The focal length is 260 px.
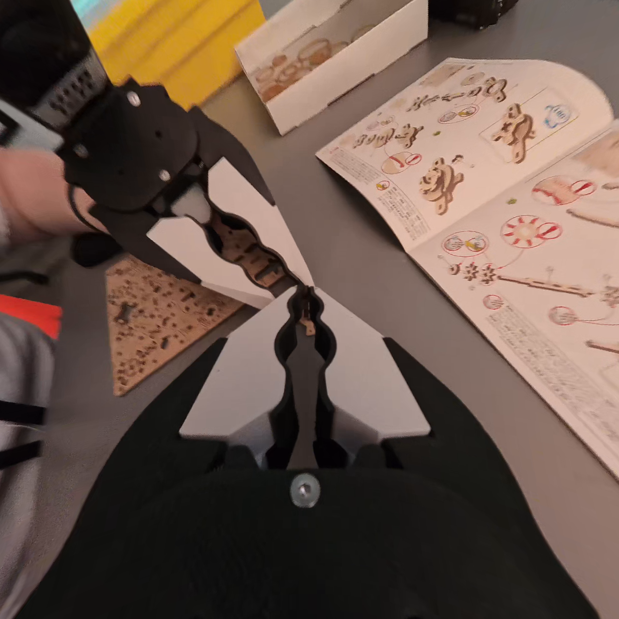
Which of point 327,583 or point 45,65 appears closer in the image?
point 327,583

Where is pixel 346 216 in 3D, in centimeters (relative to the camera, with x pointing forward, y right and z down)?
(20.6, 2.9, -7.4)

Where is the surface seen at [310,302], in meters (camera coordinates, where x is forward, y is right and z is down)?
(0.126, 0.001, -0.003)

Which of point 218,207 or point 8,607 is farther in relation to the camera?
point 8,607

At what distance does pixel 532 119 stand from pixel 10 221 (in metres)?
0.467

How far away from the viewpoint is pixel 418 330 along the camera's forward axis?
6.01 inches

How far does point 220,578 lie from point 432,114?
0.267 m

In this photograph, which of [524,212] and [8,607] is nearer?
[524,212]

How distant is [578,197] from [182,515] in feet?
0.733

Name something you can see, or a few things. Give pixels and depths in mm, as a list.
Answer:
- open white cardboard box (335,63): 243 mm

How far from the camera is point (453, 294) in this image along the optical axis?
0.495 feet

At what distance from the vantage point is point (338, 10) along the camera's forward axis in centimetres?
34.3

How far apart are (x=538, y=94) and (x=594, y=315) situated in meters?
0.142

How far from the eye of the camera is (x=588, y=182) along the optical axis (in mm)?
146

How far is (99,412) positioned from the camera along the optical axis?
22.2 centimetres

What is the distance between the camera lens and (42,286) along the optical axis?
198.2 centimetres

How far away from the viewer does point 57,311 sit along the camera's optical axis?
1516 mm

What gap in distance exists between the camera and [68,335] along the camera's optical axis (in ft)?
0.931
